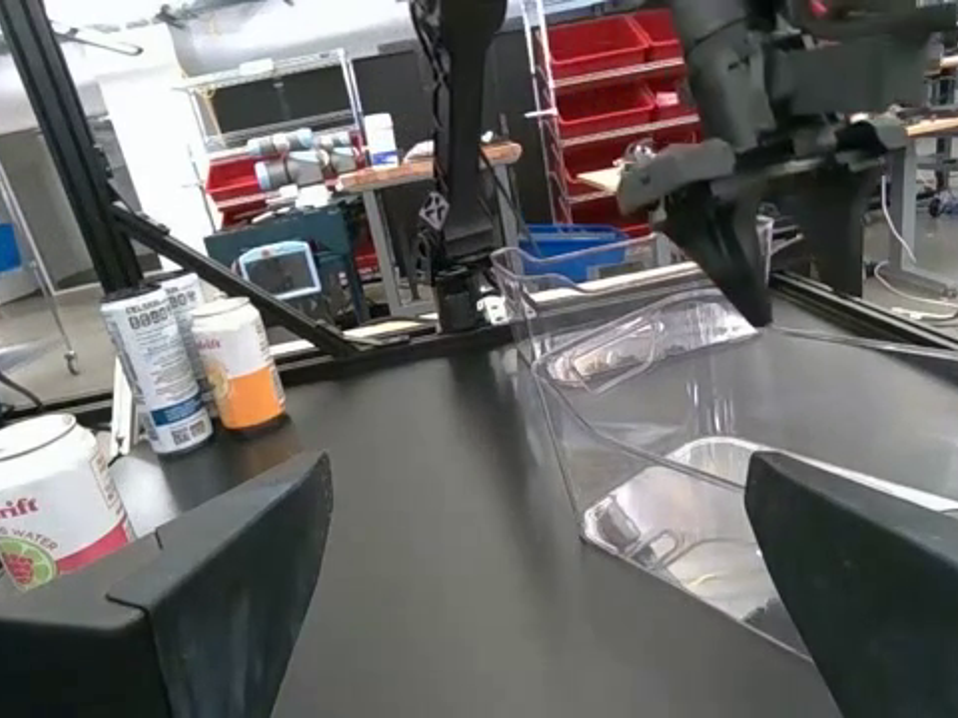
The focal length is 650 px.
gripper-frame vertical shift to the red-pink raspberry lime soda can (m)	down: 0.122
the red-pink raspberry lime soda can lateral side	left
